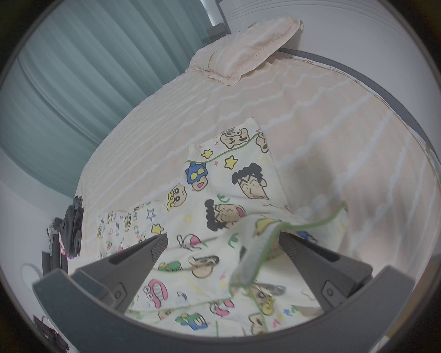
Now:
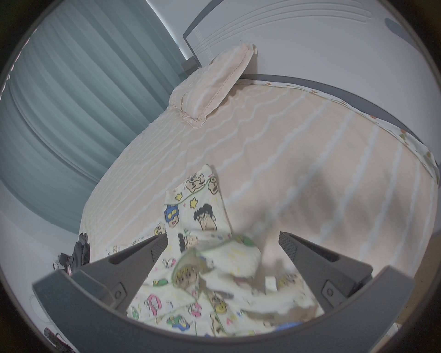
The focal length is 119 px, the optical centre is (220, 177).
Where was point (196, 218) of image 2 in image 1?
[235, 182]
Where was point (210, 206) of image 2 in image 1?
[259, 167]
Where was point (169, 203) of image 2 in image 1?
[193, 160]
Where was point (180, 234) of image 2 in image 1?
[209, 200]
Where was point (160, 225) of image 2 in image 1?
[178, 187]
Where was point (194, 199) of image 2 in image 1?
[232, 157]
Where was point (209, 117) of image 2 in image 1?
[244, 77]
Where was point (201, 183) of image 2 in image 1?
[242, 139]
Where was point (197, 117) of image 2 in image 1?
[229, 76]
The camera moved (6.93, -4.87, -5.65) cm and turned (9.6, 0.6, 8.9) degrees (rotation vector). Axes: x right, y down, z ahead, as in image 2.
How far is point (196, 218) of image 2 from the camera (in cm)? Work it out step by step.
Match in image 1: (235, 182)
Lens distortion: small
With the camera's turn undone = (235, 182) rotated by (-9.6, -0.6, -8.9) degrees = (236, 200)
Disparity in x = 236 - 196 = 40 px
Pixels from centre = 236 - 220 = 16 px
Depth = (focal length * move right - pixels from centre * move ahead) / disparity = (119 * 6.93 - 16 * (-5.65)) / 40 = (824.67 - (-90.4)) / 40 = 915.07 / 40 = 22.9 cm
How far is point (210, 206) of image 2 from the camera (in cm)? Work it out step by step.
Match in image 1: (259, 167)
Lens distortion: small
With the camera's turn undone = (259, 167) rotated by (-9.6, -0.6, -8.9) degrees = (257, 181)
Disparity in x = 257 - 210 = 47 px
Pixels from centre = 257 - 220 = 37 px
Depth = (focal length * move right - pixels from centre * move ahead) / disparity = (119 * 6.93 - 37 * (-5.65)) / 47 = (824.67 - (-209.05)) / 47 = 1033.72 / 47 = 22.0 cm
